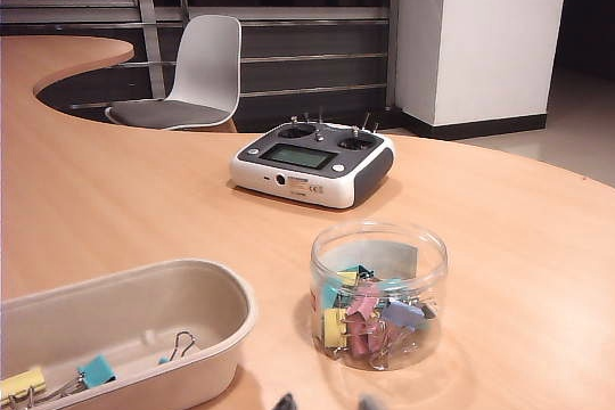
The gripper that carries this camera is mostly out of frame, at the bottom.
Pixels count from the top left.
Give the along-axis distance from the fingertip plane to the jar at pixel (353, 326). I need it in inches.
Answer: ~7.4 inches
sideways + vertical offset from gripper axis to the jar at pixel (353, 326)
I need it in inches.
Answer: 0.3 inches to the left and 6.6 inches down
